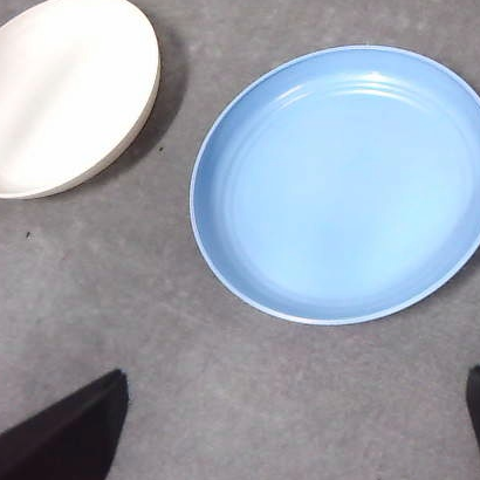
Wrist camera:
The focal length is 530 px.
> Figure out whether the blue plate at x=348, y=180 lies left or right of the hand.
right
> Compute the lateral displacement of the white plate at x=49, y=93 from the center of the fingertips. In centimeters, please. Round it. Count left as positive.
21
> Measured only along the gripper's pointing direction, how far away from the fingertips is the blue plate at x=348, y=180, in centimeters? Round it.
25
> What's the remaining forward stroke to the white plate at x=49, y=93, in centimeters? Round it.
37
